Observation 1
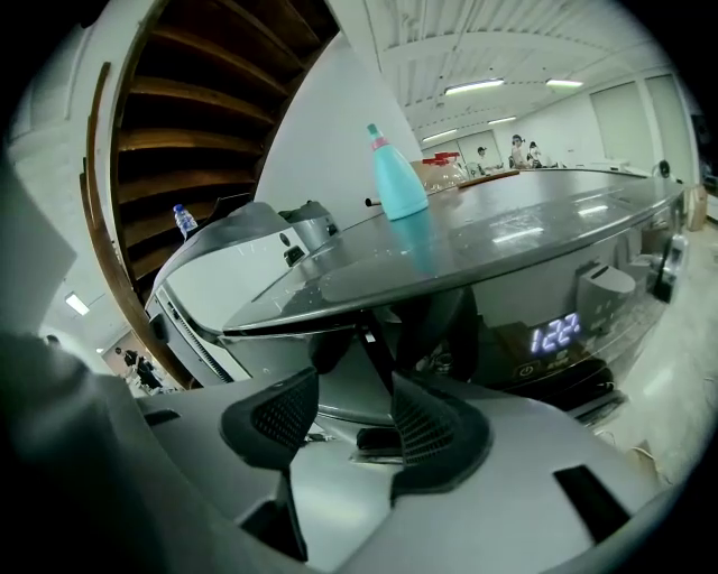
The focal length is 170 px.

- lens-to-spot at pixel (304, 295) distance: 5.0 inches.
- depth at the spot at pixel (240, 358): 5.5 inches.
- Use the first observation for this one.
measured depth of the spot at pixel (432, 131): 121.3 inches.
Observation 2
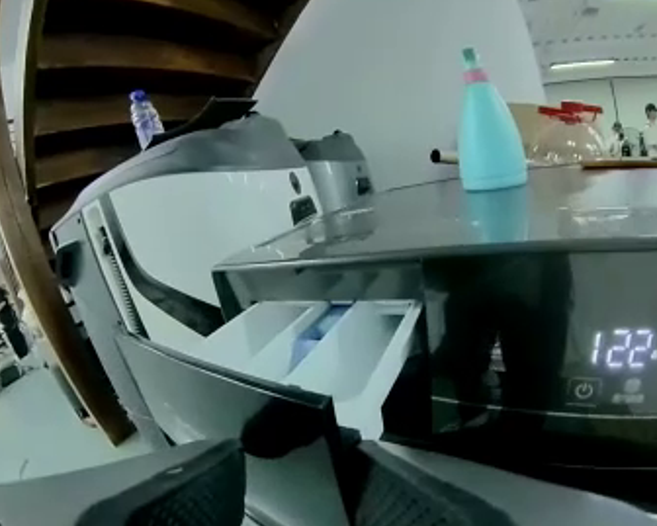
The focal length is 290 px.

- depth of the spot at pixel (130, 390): 26.7 inches.
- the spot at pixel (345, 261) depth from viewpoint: 7.4 inches.
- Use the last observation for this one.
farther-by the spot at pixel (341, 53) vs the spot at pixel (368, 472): 54.8 inches.
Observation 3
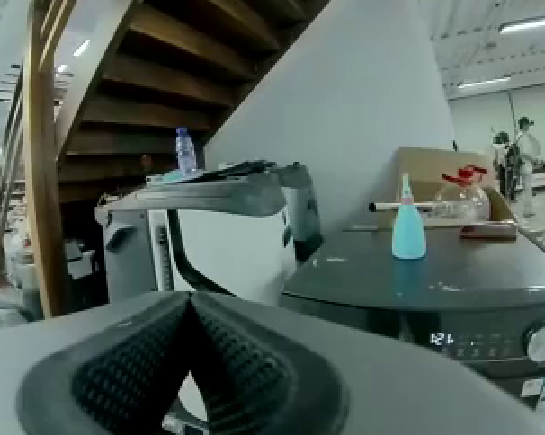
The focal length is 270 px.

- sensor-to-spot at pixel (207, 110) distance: 81.7 inches.
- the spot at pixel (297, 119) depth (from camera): 78.0 inches.
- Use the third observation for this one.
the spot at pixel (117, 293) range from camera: 37.0 inches.
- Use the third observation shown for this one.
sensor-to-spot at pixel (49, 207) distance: 47.5 inches.
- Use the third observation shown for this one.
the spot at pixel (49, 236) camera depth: 47.8 inches.
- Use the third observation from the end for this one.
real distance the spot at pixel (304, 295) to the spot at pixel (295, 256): 20.2 inches.
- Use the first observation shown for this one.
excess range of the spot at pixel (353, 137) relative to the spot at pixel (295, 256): 24.0 inches.
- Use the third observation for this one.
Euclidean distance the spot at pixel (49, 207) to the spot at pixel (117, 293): 30.9 inches.
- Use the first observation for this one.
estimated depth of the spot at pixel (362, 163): 51.4 inches.
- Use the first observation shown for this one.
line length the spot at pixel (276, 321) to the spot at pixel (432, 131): 199.0 inches.
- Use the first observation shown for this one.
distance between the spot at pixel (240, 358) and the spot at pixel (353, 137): 67.2 inches.
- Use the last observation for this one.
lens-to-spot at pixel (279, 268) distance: 36.5 inches.
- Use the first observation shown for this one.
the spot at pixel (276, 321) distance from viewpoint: 4.4 inches.
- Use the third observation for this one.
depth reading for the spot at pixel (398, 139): 71.6 inches.
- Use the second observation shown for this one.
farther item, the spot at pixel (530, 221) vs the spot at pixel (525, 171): The spot at pixel (525, 171).
